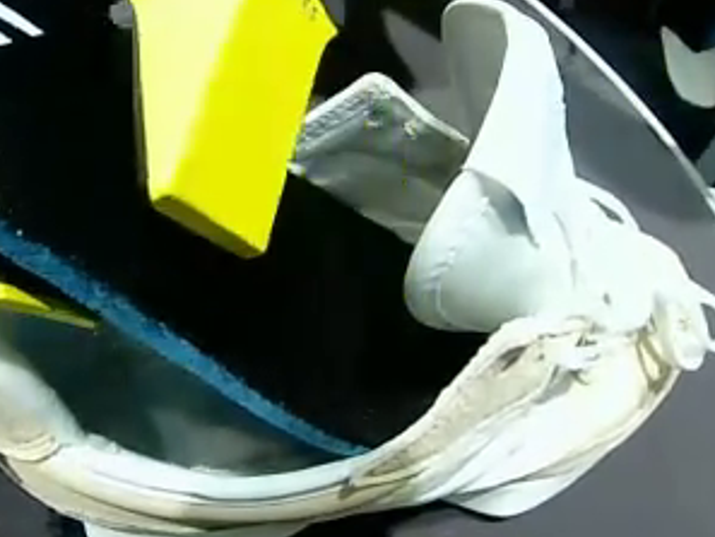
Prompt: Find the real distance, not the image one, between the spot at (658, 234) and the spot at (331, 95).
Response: About 24.0 cm, straight-line.

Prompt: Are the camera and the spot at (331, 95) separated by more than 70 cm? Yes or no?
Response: No.

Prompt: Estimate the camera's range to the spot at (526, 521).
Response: About 18.2 cm from the camera.

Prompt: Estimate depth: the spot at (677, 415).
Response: I'd say 23.0 cm.

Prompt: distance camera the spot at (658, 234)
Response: 31.6 cm, roughly.

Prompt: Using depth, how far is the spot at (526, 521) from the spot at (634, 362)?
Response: ~7.7 cm

